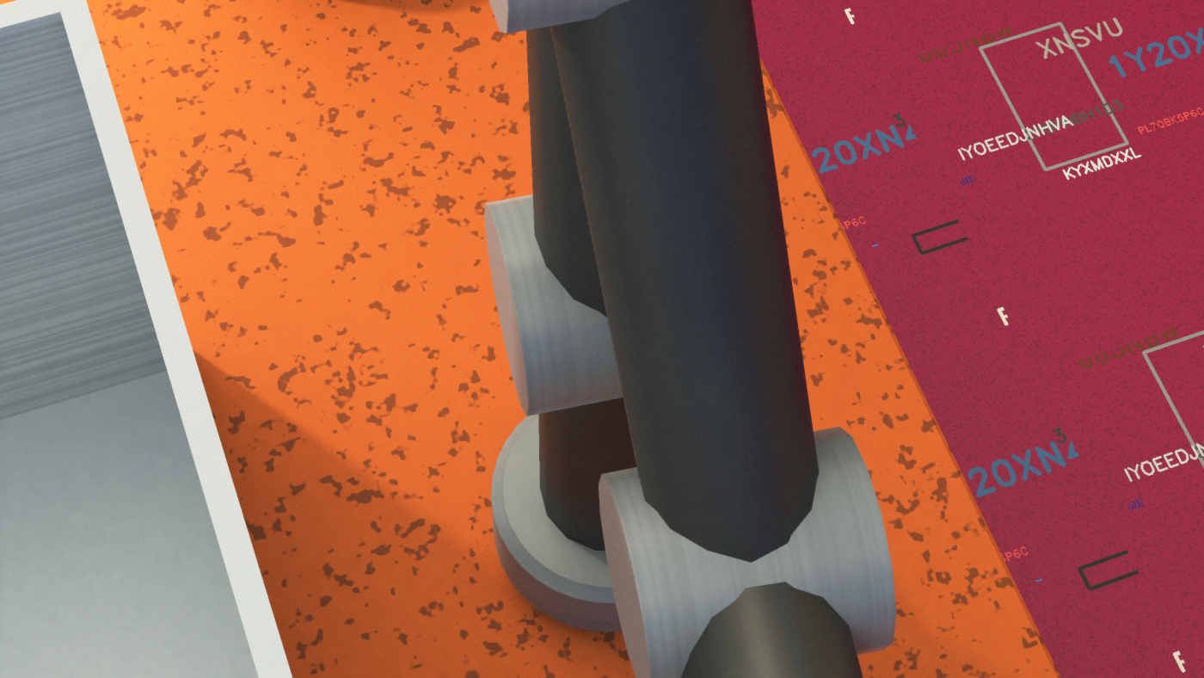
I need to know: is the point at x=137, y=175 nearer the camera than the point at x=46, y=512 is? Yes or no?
yes
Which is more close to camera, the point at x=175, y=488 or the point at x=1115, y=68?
the point at x=175, y=488
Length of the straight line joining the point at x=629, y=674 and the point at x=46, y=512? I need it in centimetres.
around 21 cm
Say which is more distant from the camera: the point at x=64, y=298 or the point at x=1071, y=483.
the point at x=1071, y=483
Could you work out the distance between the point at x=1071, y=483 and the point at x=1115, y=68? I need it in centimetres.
around 33 cm
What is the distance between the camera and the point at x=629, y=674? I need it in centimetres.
around 79 cm
